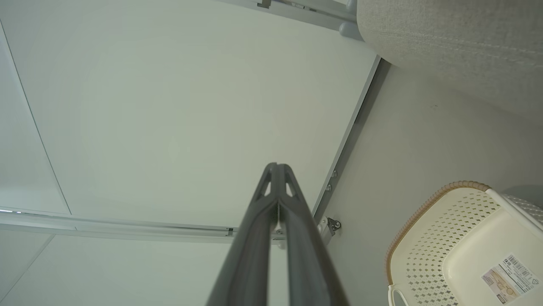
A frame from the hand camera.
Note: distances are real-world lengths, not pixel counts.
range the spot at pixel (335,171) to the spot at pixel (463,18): 88.7 cm
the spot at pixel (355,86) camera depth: 75.2 cm
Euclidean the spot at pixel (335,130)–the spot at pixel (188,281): 82.6 cm
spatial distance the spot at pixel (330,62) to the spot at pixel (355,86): 13.3 cm
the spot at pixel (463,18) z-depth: 17.1 cm
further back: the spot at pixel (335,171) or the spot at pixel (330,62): the spot at pixel (335,171)
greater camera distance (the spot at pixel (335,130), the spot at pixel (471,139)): the spot at pixel (335,130)
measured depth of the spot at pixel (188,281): 79.1 cm
